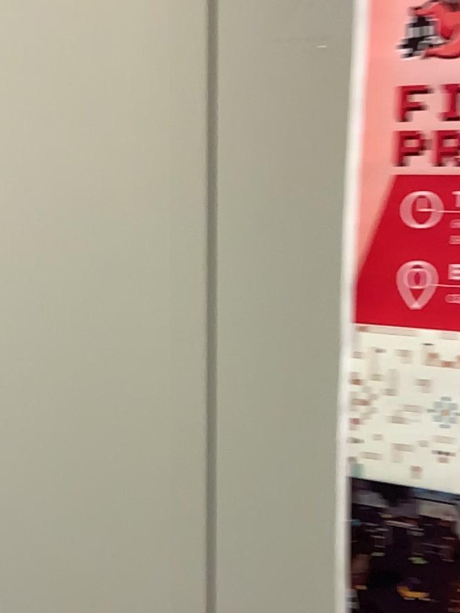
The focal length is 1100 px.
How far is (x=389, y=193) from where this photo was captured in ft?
1.84

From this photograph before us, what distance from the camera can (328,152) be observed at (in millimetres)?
578

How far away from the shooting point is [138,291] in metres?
0.65

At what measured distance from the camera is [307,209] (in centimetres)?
59

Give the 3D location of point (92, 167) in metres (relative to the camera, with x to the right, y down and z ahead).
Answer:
(-0.08, -0.08, 0.66)

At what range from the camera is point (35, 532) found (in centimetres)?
72

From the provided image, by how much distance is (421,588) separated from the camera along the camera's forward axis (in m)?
0.58

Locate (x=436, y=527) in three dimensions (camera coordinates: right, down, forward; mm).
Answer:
(107, 115, 568)

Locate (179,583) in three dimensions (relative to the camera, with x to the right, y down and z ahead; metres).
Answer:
(-0.03, 0.17, 0.66)

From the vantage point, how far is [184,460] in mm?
648

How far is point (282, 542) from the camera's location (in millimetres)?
624

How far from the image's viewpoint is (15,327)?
2.30 ft
